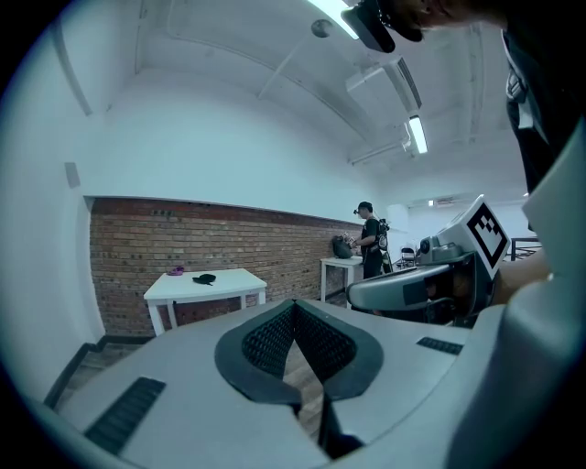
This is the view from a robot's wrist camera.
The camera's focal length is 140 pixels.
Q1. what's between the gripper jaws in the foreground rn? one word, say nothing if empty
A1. Nothing

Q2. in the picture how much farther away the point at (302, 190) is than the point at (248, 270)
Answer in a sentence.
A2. Subtracting the depth of the point at (248, 270) from that of the point at (302, 190) gives 36 cm.

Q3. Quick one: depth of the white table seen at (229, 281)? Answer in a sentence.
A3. The z-distance from the camera to the white table seen at (229, 281) is 98 cm.

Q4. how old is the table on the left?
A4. Can't tell the table's age from a photo.

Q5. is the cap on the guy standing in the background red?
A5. No, it's black.

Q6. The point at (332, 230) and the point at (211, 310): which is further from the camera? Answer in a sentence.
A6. Between the point at (332, 230) and the point at (211, 310), the greater distance from the camera belongs to the point at (332, 230).

